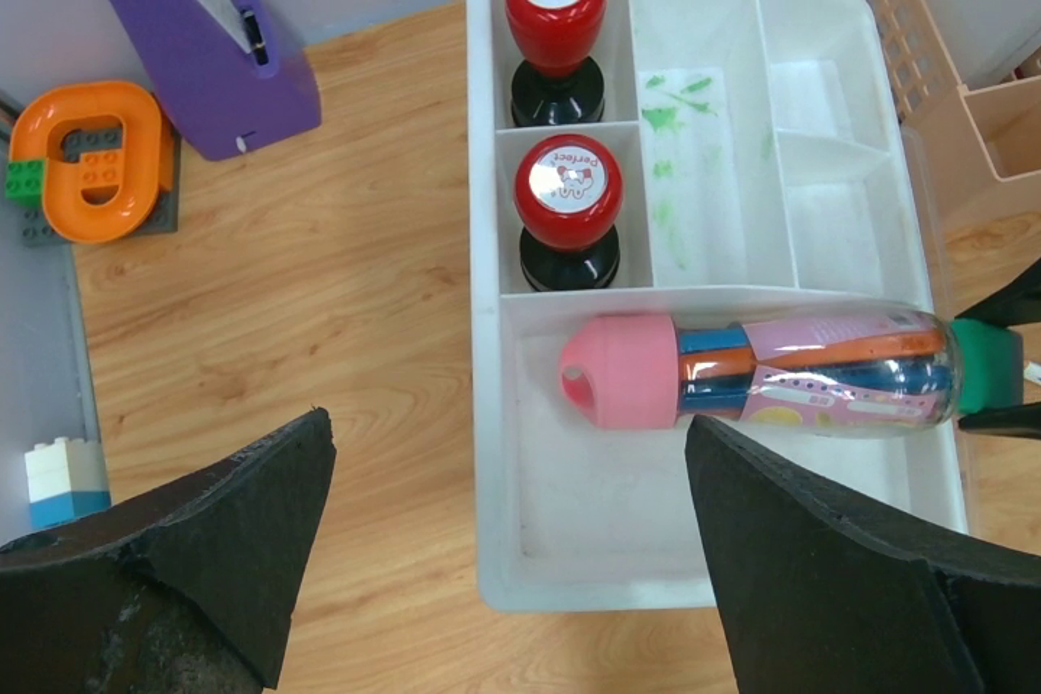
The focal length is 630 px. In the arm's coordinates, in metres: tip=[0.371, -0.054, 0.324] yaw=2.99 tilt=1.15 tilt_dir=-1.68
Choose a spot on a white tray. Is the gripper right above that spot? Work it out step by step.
White tray: pixel (772, 227)
Spot straight below the gripper: (533, 463)
Offset right in the picture ≈ 0.096 m
Offset up in the picture ≈ 0.092 m
Picture right, in the arm's axes = (cos(yaw), sin(yaw)) = (cos(2.99), sin(2.99)) = (-0.989, 0.151)
Picture up, in the arm's axes = (-sin(yaw), cos(yaw)) = (-0.151, -0.989)
Move = offset right × picture right + offset up × picture up = 0.096 × (-0.989, 0.151) + 0.092 × (-0.151, -0.989) = (-0.109, -0.076) m
Goal = tip + move = (0.371, -0.054) + (-0.109, -0.076) = (0.262, -0.130) m
Length of the move = √((-0.109)² + (-0.076)²) = 0.133 m
Lined up (within 0.02 m)? 0.133 ≥ 0.02, so no
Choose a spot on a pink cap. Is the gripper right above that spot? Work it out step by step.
Pink cap: pixel (619, 354)
Spot straight below the gripper: (533, 463)
Offset right in the picture ≈ 0.032 m
Offset up in the picture ≈ 0.033 m
Picture right, in the arm's axes = (cos(yaw), sin(yaw)) = (cos(2.99), sin(2.99)) = (-0.989, 0.151)
Picture up, in the arm's axes = (-sin(yaw), cos(yaw)) = (-0.151, -0.989)
Move = offset right × picture right + offset up × picture up = 0.032 × (-0.989, 0.151) + 0.033 × (-0.151, -0.989) = (-0.037, -0.028) m
Goal = tip + move = (0.371, -0.054) + (-0.037, -0.028) = (0.334, -0.082) m
Length of the move = √((-0.037)² + (-0.028)²) = 0.046 m
Lined up (within 0.02 m)? 0.046 ≥ 0.02, so no
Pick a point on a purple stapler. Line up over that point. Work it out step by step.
Purple stapler: pixel (229, 71)
Spot straight below the gripper: (533, 463)
Offset right in the picture ≈ -0.226 m
Offset up in the picture ≈ 0.288 m
Picture right, in the arm's axes = (cos(yaw), sin(yaw)) = (cos(2.99), sin(2.99)) = (-0.989, 0.151)
Picture up, in the arm's axes = (-sin(yaw), cos(yaw)) = (-0.151, -0.989)
Move = offset right × picture right + offset up × picture up = -0.226 × (-0.989, 0.151) + 0.288 × (-0.151, -0.989) = (0.180, -0.319) m
Goal = tip + move = (0.371, -0.054) + (0.180, -0.319) = (0.551, -0.373) m
Length of the move = √(0.180² + (-0.319)²) = 0.366 m
Lined up to begin with (within 0.02 m)? 0.366 ≥ 0.02, so no
